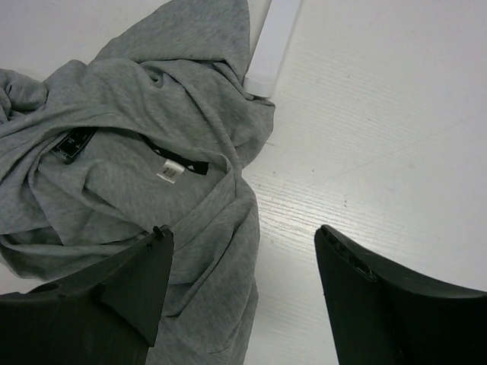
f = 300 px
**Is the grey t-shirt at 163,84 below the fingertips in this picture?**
No

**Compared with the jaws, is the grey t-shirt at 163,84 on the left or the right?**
Left

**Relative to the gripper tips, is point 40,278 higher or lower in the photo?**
Lower

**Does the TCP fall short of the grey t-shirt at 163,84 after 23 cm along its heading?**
No

